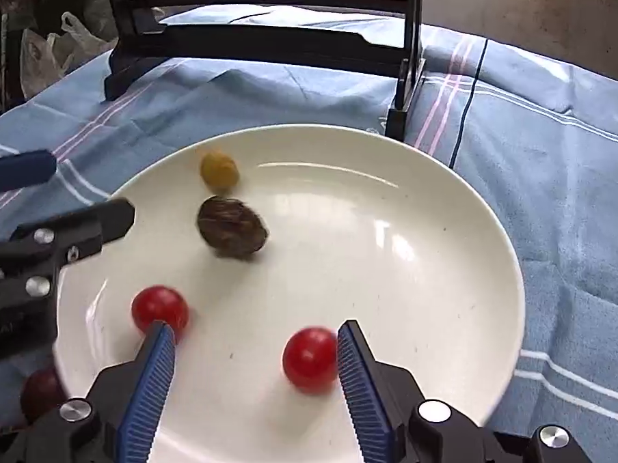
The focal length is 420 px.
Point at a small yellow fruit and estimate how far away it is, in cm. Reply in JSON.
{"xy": [218, 168], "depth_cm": 28.5}
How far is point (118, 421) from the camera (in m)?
0.074
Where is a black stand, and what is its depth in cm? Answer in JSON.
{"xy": [145, 44], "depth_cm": 49.2}
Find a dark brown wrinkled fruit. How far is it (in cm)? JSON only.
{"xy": [229, 226], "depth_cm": 23.8}
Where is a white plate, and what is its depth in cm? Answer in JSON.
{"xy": [381, 238], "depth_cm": 25.4}
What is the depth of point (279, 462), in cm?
16.5
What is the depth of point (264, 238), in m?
0.248
